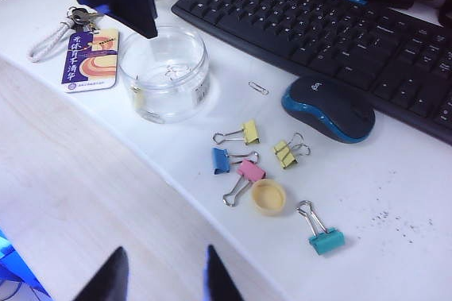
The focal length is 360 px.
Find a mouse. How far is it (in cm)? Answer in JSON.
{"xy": [320, 102], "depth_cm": 37.2}
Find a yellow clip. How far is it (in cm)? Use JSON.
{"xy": [283, 150], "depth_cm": 37.1}
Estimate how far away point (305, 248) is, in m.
0.317
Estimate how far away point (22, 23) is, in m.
0.553
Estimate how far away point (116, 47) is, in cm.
49.6
